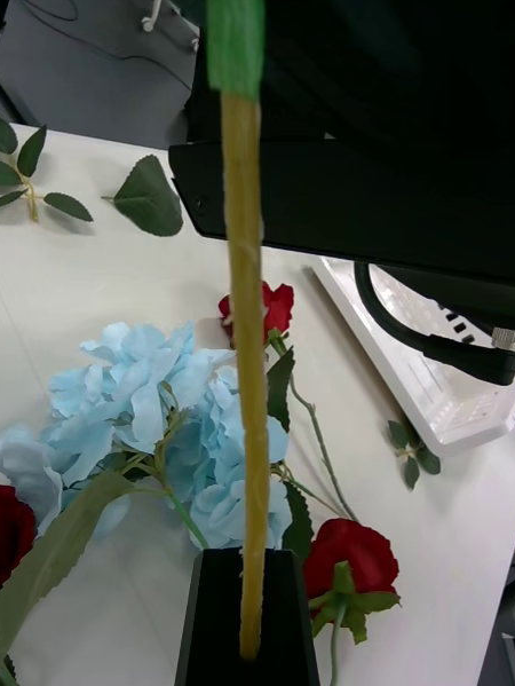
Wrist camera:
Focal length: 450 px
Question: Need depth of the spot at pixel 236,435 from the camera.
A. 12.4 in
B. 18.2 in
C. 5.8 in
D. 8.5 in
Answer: A.

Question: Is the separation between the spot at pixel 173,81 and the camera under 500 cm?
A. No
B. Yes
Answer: B.

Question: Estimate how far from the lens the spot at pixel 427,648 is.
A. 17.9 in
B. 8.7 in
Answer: A.

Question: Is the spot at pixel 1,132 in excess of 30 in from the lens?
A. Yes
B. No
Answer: B.

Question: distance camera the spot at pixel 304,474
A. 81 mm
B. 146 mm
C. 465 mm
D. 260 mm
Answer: C.

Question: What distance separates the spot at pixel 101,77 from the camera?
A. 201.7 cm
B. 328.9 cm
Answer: A.

